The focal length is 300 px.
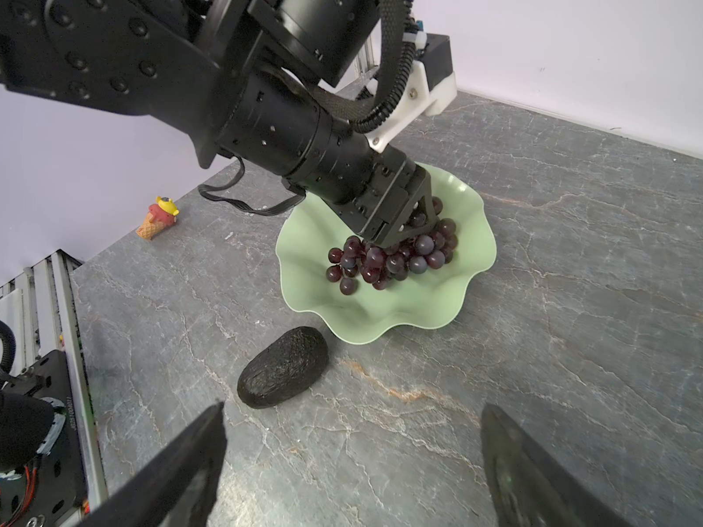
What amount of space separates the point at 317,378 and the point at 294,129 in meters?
0.226

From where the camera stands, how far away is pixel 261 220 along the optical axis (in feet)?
1.501

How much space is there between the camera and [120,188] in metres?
0.533

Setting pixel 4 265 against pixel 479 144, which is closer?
pixel 479 144

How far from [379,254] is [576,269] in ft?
0.684

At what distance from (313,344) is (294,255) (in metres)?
0.100

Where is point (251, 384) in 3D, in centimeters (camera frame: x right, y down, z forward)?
(-9.1, 10.3, 27.3)

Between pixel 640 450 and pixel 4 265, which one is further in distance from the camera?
pixel 4 265

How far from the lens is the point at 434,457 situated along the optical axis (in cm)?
25.0

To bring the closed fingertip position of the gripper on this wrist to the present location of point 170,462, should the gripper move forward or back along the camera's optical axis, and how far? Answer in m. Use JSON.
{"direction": "back", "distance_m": 0.026}

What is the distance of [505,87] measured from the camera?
503 mm

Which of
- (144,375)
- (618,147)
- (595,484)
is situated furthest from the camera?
(618,147)

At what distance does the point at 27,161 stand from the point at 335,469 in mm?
599

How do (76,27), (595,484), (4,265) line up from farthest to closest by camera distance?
(4,265) > (595,484) > (76,27)

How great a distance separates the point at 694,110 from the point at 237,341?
0.612 metres

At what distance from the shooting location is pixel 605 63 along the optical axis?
15.41 inches

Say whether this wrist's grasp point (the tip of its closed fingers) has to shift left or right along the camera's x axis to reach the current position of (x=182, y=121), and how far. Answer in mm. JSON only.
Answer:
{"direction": "left", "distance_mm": 84}

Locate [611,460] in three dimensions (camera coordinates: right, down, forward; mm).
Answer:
(195, 138, 226)

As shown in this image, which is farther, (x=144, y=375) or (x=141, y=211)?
(x=141, y=211)

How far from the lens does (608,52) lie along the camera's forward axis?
0.383 metres

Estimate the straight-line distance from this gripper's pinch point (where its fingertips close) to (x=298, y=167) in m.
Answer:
0.151

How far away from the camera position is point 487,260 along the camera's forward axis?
10.76 inches

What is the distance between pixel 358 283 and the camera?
34.7 centimetres

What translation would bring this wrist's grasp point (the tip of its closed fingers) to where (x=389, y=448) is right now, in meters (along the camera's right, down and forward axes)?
(0.035, 0.102, 0.164)

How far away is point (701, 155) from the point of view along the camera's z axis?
1.163ft

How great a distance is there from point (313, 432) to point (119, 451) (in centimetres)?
20.8

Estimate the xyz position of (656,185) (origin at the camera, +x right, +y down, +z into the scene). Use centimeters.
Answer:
(36.0, -8.6, 34.5)
